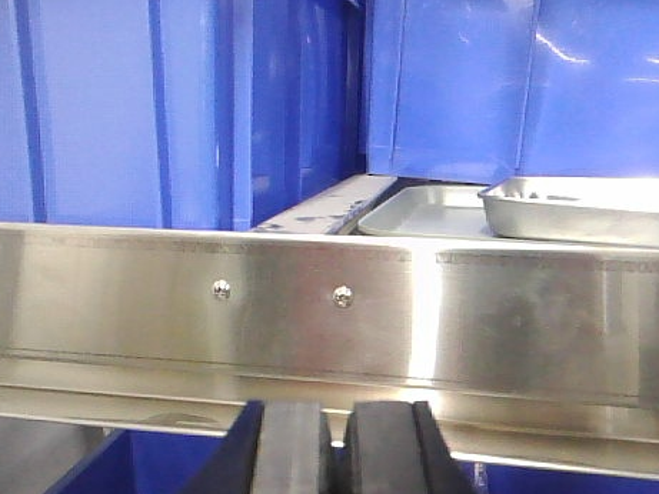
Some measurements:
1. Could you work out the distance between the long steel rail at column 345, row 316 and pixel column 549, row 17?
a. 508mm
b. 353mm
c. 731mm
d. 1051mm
b
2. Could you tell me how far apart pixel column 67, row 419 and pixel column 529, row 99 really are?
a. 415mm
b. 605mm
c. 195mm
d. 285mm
a
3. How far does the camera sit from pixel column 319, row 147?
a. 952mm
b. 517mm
b
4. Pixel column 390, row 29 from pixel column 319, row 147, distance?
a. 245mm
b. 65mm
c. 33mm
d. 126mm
d
